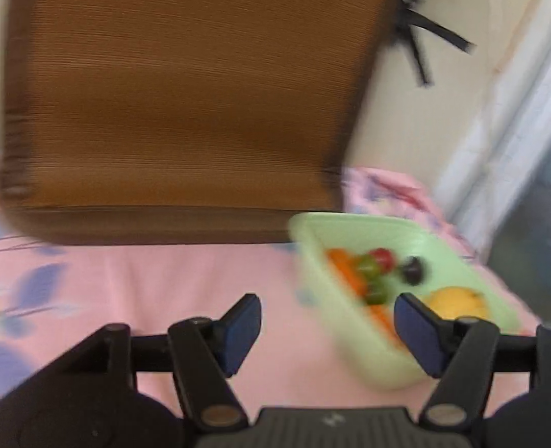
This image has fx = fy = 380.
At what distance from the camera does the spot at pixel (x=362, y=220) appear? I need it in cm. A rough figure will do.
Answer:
35
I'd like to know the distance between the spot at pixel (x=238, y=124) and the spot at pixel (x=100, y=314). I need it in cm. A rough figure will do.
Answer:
23
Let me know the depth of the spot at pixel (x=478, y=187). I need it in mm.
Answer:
575
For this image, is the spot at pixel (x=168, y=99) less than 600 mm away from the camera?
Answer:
Yes
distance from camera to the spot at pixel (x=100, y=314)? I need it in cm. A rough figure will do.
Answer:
23
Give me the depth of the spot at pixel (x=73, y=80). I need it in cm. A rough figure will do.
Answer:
28
